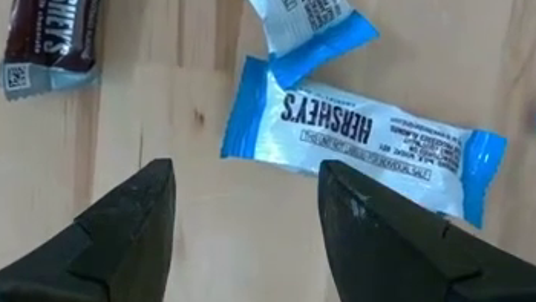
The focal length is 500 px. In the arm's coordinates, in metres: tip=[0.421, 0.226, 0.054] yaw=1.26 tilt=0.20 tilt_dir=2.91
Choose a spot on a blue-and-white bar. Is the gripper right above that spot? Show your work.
Blue-and-white bar: pixel (365, 135)
Where the gripper would land: (242, 139)
Error right in the image ~ 0.040 m
Error up in the image ~ 0.000 m
Image right, in the arm's axes = (cos(yaw), sin(yaw)) = (cos(1.26), sin(1.26)) = (0.306, 0.952)
Image up, in the arm's axes = (-sin(yaw), cos(yaw)) = (-0.952, 0.306)
Move = error right * image right + error up * image up = 0.040 * (0.306, 0.952) + 0.000 * (-0.952, 0.306) = (0.012, 0.038) m
Target = tip + move = (0.421, 0.226) + (0.012, 0.038) = (0.433, 0.264) m
Length of the move = sqrt(0.012**2 + 0.038**2) = 0.040 m
Lined up (within 0.02 m)? 0.040 >= 0.02, so no
